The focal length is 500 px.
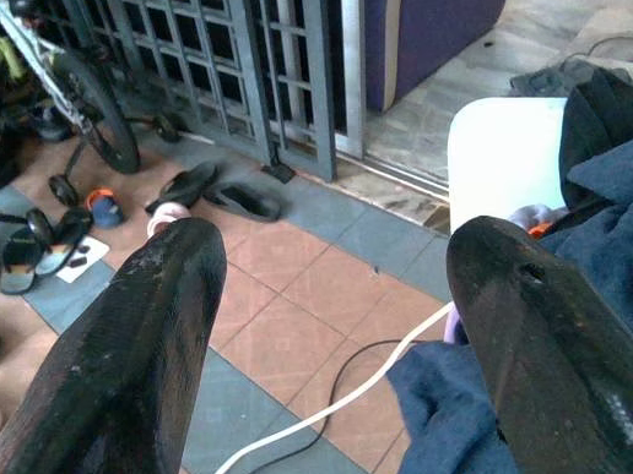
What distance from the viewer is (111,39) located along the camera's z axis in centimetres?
147.9

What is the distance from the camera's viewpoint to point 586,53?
1531mm

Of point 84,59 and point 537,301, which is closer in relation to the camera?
point 537,301

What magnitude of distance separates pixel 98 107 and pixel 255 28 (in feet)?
1.41

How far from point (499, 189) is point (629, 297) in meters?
0.21

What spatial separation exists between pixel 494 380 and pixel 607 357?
0.03 meters

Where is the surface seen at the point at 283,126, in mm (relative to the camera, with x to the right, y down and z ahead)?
(-85, -288, 1275)

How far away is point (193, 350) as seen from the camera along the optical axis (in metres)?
0.08

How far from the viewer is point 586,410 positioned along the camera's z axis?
0.06 meters

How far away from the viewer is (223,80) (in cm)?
129.5

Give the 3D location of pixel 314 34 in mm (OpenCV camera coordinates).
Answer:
(-4, -421, 1011)

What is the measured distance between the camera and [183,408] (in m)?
0.08

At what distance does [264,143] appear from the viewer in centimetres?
128.0

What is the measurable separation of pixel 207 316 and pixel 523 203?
14.39 inches

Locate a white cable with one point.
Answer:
[317,418]

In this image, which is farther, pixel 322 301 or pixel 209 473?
pixel 322 301

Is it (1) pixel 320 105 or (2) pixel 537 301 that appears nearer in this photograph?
(2) pixel 537 301

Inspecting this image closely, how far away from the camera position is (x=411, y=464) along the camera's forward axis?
0.23 meters
